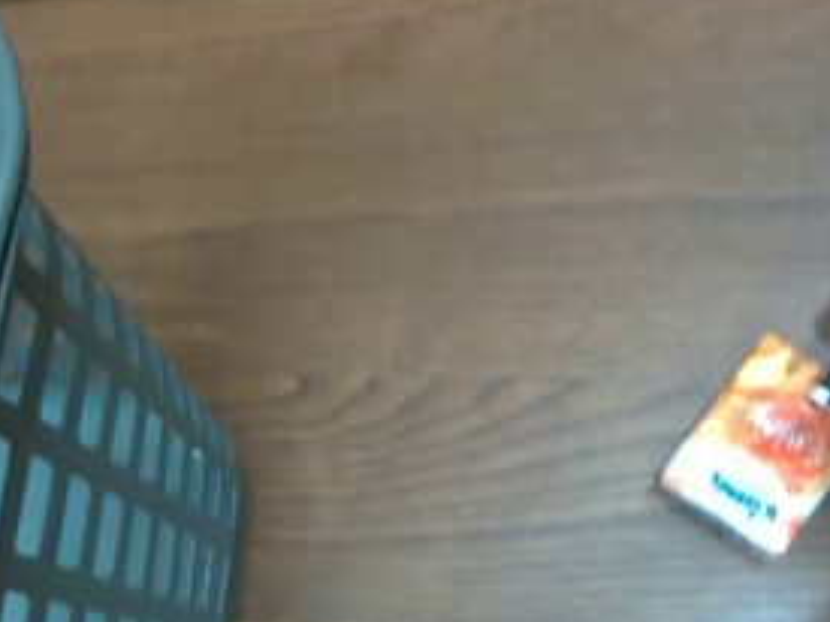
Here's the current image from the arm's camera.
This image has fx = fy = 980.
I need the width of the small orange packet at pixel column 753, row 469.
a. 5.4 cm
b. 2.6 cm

a

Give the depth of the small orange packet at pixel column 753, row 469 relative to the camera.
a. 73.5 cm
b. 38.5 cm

b

